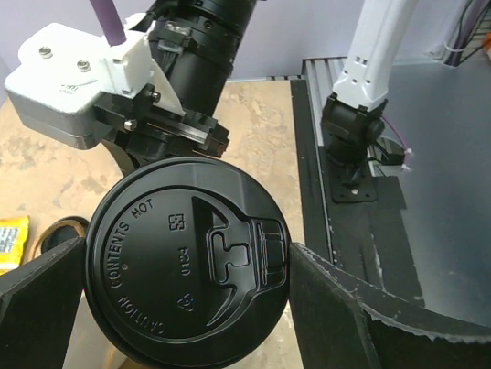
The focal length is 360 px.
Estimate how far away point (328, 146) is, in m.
0.645
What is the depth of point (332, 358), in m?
0.096
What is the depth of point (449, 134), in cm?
64.4
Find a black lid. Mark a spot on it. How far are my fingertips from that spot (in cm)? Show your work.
Where the fingertips would meet: at (184, 250), depth ≈ 14.8 cm
Black lid: at (189, 239), depth ≈ 14.2 cm
Ahead = object depth - fingertip depth = 14.2 - 14.8 = -0.6 cm
Right of the fingertips ≈ 0.2 cm
Down from the fingertips ≈ -0.5 cm
Total distance = √(ahead² + right² + down²) = √((-0.6)² + 0.2² + (-0.5)²) = 0.8 cm
